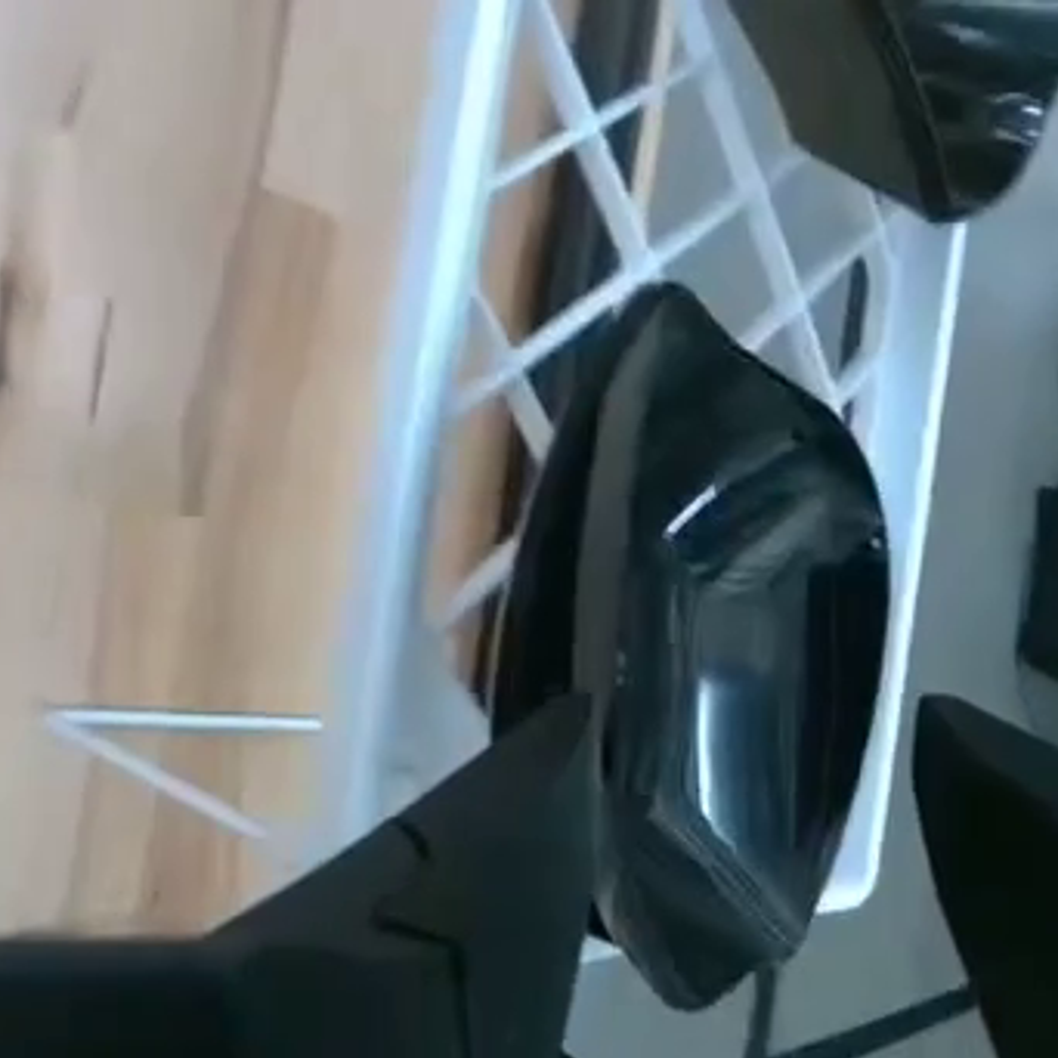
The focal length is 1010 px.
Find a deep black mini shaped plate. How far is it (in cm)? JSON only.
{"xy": [700, 583], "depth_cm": 14.3}
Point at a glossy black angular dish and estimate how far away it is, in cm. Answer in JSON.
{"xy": [914, 78], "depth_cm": 16.0}
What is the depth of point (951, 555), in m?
2.406
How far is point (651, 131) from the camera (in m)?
0.348
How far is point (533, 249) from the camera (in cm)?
33.8
